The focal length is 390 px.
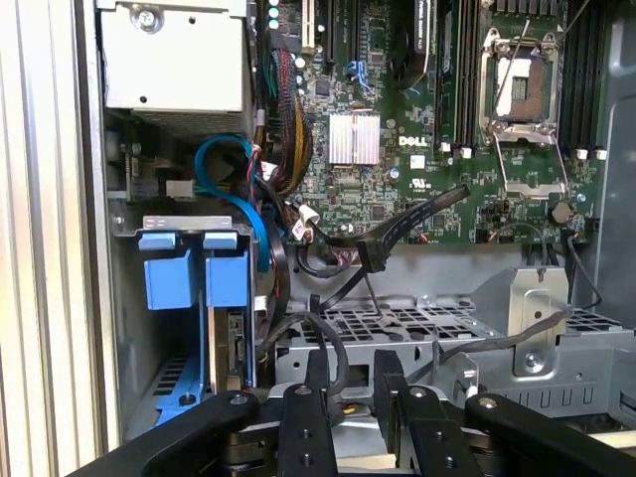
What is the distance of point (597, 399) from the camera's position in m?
0.310

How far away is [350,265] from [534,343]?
6.25 inches

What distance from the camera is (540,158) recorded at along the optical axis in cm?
36.5

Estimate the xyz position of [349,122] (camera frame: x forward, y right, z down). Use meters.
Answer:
(0.329, 0.026, -0.101)

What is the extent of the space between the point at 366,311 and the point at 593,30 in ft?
1.077

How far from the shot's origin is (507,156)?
1.183 ft

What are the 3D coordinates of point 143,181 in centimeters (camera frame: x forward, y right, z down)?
(20.8, -9.3, -3.3)

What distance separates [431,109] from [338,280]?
0.173 meters

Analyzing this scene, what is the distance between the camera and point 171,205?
0.825 feet

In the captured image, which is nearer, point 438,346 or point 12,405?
point 438,346

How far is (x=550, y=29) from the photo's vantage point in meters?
0.350

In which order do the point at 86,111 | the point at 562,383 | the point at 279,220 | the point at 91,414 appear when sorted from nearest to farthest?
the point at 86,111 → the point at 279,220 → the point at 562,383 → the point at 91,414

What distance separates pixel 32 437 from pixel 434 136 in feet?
1.479

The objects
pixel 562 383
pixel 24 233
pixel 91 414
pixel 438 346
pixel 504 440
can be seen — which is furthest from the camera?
pixel 91 414

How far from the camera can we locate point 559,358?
11.87 inches

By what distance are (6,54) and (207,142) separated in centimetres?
21.4

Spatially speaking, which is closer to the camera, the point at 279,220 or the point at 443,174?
the point at 279,220

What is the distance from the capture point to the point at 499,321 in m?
0.302

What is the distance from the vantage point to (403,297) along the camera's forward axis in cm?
37.8

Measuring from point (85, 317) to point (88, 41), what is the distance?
10.17 inches

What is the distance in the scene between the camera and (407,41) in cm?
27.7

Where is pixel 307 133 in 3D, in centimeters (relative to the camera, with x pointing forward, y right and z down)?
(26.1, -0.7, -7.3)

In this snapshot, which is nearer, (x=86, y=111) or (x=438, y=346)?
(x=86, y=111)
